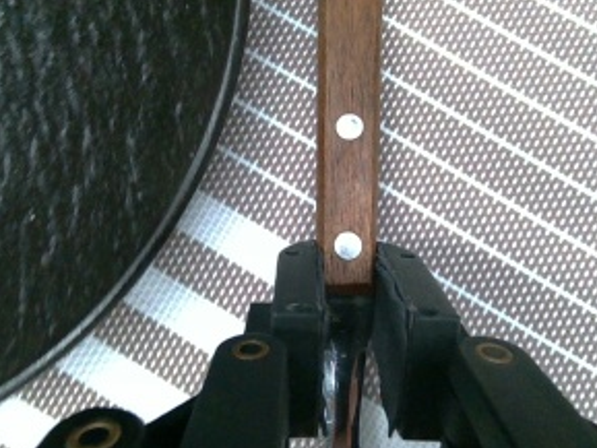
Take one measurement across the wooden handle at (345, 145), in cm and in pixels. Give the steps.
True size ~ 1.2 cm
Edges: (319, 145), (379, 145)
Size in the image = 379 - 319 = 60 px
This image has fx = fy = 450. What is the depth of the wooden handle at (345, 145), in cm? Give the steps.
Depth = focal length * true size / size in the image = 450 * 1.2 / 60 = 9.0 cm
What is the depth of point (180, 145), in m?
0.097
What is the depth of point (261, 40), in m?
0.122
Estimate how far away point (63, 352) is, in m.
0.093
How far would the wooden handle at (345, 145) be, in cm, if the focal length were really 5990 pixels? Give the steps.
Depth = focal length * true size / size in the image = 5990 * 1.2 / 60 = 119.8 cm
